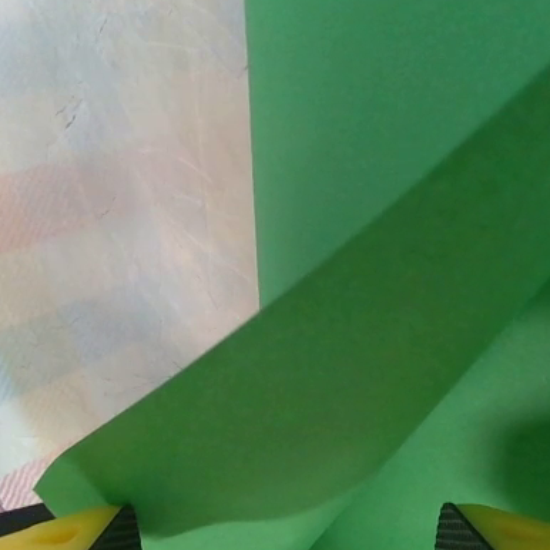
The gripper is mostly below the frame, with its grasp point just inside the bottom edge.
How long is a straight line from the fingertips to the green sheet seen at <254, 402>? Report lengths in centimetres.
about 2.7 cm
